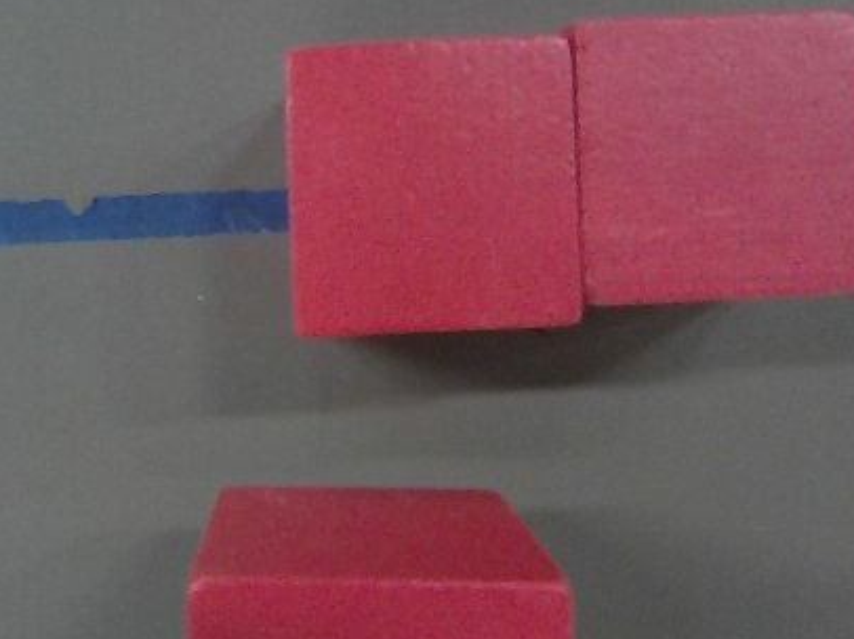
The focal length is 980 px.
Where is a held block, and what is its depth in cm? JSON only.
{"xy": [381, 612], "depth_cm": 13.5}
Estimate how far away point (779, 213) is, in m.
0.172
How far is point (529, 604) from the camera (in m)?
0.134
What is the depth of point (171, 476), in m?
0.218
